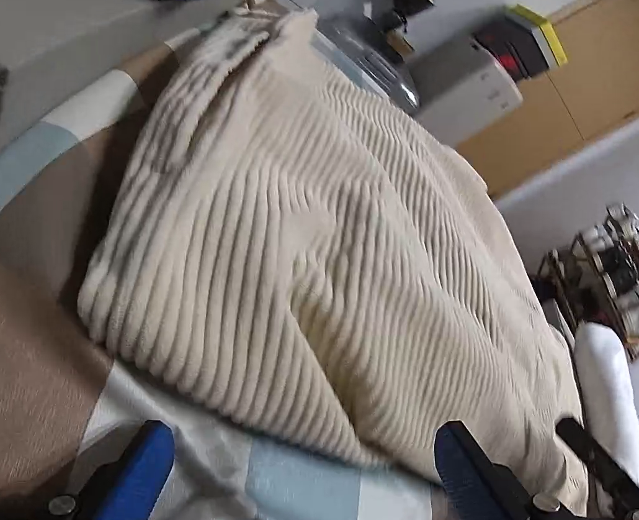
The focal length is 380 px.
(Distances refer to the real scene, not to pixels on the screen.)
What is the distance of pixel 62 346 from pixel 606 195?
2.261 m

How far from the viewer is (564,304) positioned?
51.65 inches

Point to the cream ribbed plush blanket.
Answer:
(304, 249)

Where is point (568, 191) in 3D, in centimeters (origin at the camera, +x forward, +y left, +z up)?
(184.2, -140.3, 44.7)

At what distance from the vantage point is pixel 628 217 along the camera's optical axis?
4.005 feet

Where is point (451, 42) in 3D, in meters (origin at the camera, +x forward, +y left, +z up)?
(1.526, -0.608, 1.041)

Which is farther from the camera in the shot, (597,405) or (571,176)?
(571,176)

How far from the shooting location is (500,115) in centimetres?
142.7

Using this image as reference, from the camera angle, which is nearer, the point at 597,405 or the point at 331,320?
the point at 331,320

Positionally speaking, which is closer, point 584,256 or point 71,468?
point 71,468

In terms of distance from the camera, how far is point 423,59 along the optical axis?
1.626 m

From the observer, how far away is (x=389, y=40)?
4.618 ft

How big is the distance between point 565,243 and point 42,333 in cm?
209.0

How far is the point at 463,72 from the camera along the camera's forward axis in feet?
4.470

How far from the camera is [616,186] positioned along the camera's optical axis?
5.252 ft

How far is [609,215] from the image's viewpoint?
130.9cm

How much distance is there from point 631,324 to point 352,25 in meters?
1.477

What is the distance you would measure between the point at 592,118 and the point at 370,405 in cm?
233.9
